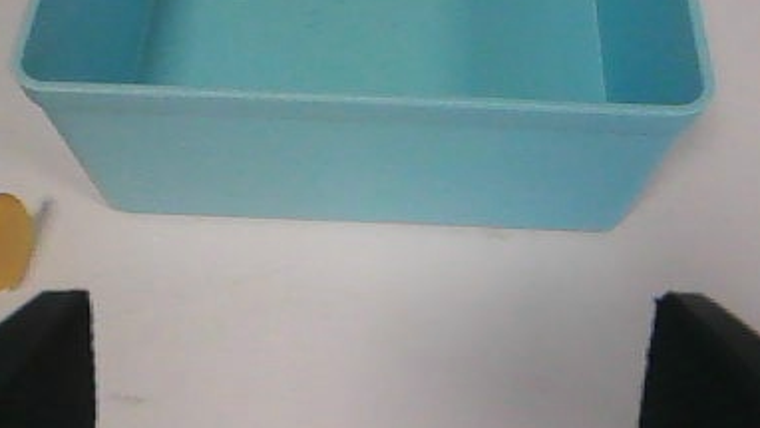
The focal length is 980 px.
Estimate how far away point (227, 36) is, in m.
0.463
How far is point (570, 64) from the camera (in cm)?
45.3
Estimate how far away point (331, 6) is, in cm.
47.3
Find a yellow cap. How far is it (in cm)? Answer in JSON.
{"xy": [2, 233], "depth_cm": 37.9}
